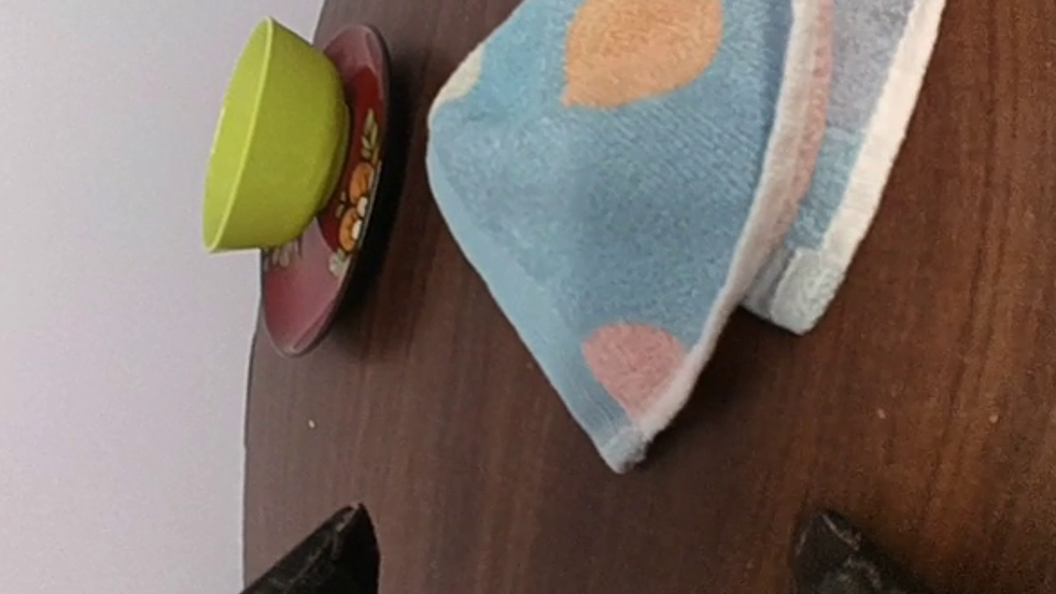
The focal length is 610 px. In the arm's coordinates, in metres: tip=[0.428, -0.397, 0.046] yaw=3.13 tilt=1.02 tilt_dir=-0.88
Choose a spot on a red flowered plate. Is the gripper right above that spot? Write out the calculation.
Red flowered plate: pixel (307, 269)
Going straight down, the gripper lands at: (696, 525)
Gap right in the picture ≈ -0.208 m
Gap up in the picture ≈ 0.085 m
Picture right, in the arm's axes = (cos(yaw), sin(yaw)) = (cos(3.13), sin(3.13)) = (-1.000, 0.012)
Picture up, in the arm's axes = (-sin(yaw), cos(yaw)) = (-0.012, -1.000)
Move = gap right × picture right + gap up × picture up = -0.208 × (-1.000, 0.012) + 0.085 × (-0.012, -1.000) = (0.207, -0.087) m
Target = tip + move = (0.428, -0.397) + (0.207, -0.087) = (0.635, -0.484) m
Length of the move = √(0.207² + (-0.087)²) = 0.225 m
Lined up (within 0.02 m)? 0.225 ≥ 0.02, so no
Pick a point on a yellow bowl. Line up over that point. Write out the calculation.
Yellow bowl: pixel (280, 139)
Going straight down, the gripper lands at: (696, 525)
Gap right in the picture ≈ -0.153 m
Gap up in the picture ≈ 0.123 m
Picture right, in the arm's axes = (cos(yaw), sin(yaw)) = (cos(3.13), sin(3.13)) = (-1.000, 0.012)
Picture up, in the arm's axes = (-sin(yaw), cos(yaw)) = (-0.012, -1.000)
Move = gap right × picture right + gap up × picture up = -0.153 × (-1.000, 0.012) + 0.123 × (-0.012, -1.000) = (0.152, -0.125) m
Target = tip + move = (0.428, -0.397) + (0.152, -0.125) = (0.580, -0.522) m
Length of the move = √(0.152² + (-0.125)²) = 0.197 m
Lined up before moving (within 0.02 m)? 0.197 ≥ 0.02, so no
